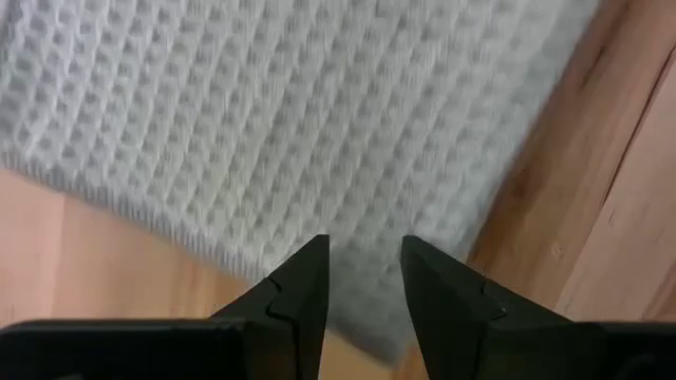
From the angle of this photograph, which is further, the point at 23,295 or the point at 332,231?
the point at 23,295

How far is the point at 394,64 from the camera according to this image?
0.099 meters

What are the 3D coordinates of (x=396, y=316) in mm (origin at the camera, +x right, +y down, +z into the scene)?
(18, 39, 108)

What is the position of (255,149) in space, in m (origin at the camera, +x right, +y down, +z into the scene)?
(-0.026, -0.013, 0.105)

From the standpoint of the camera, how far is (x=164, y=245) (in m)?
0.119

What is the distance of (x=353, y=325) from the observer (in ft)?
0.355

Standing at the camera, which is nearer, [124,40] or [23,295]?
[124,40]

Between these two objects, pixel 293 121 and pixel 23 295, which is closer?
pixel 293 121

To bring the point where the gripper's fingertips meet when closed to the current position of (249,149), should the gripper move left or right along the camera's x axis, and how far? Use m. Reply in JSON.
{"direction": "left", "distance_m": 0.038}

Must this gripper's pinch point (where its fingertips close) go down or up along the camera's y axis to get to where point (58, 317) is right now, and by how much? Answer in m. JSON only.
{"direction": "down", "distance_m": 0.029}

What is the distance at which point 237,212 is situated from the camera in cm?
10.9

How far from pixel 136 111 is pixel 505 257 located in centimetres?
12.5

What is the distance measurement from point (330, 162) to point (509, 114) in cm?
5.5

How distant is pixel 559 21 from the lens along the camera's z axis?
95 millimetres

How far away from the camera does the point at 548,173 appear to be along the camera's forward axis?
10.3 cm

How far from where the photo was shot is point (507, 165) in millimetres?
101

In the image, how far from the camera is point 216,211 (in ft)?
0.360

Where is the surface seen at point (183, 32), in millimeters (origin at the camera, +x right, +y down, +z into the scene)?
(-48, -49, 104)

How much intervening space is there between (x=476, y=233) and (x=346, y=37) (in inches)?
2.79

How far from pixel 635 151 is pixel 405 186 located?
69mm

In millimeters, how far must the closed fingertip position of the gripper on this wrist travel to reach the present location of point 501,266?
42

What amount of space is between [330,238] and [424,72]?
58 millimetres

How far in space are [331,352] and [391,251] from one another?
4.6cm

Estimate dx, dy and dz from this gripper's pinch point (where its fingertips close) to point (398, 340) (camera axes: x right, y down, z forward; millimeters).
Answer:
(9, 29, 1)

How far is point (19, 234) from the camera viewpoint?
0.404 ft
